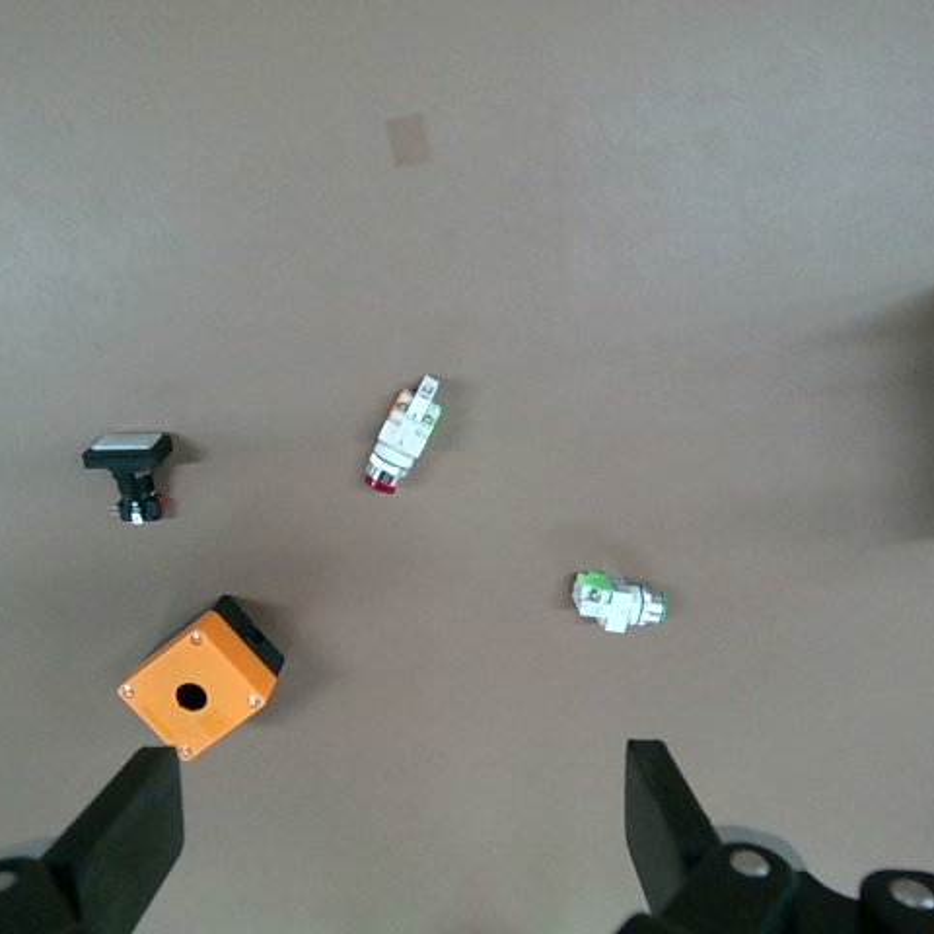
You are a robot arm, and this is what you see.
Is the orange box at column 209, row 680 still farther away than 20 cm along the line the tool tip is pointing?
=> yes
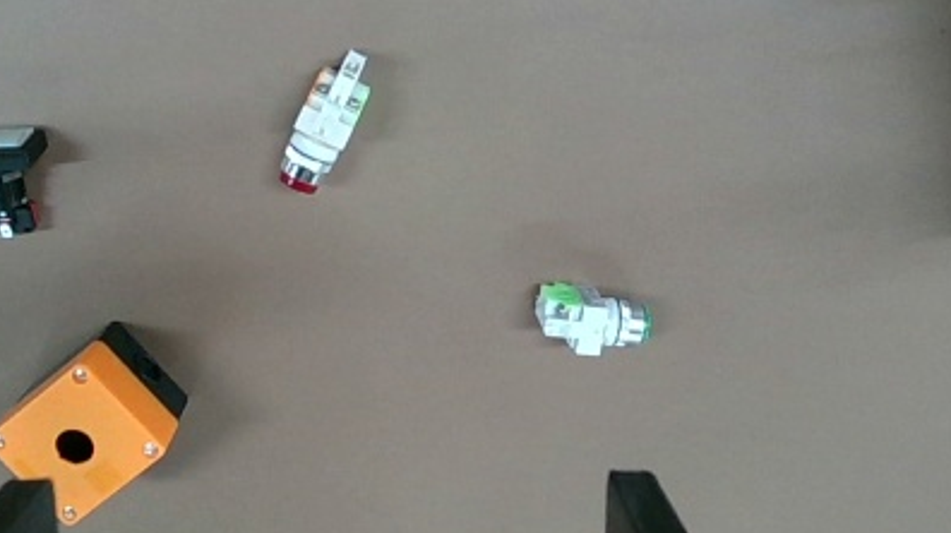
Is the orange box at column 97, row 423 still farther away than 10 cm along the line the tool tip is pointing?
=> yes
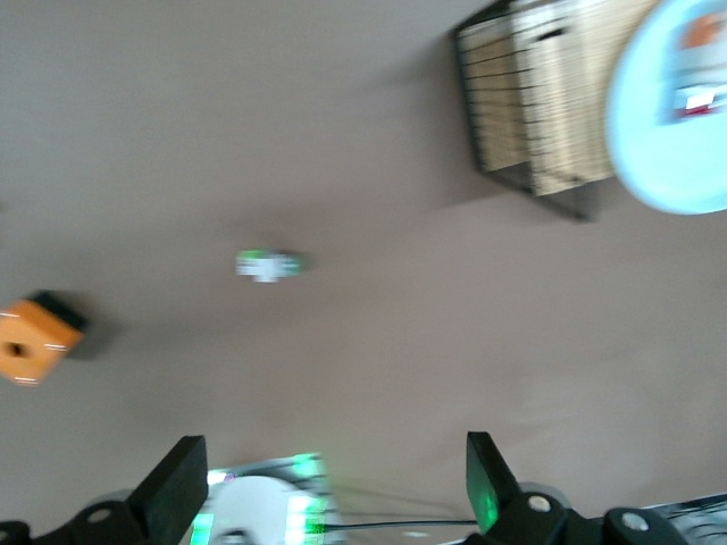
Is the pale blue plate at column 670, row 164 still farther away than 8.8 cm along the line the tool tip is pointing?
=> yes
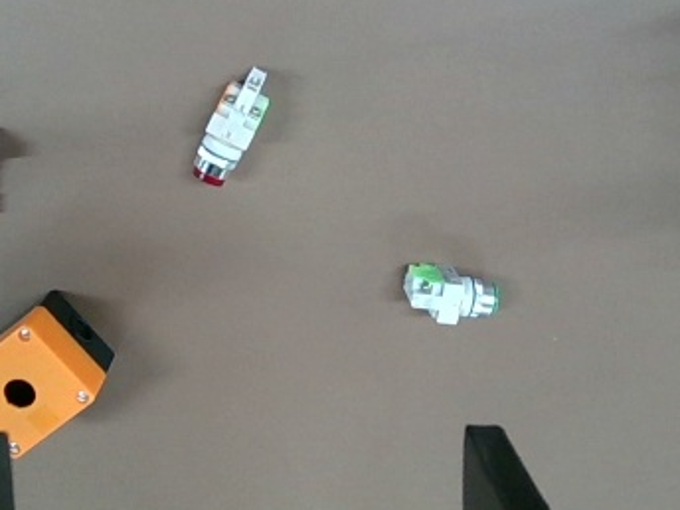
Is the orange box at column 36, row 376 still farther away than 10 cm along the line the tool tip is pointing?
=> yes
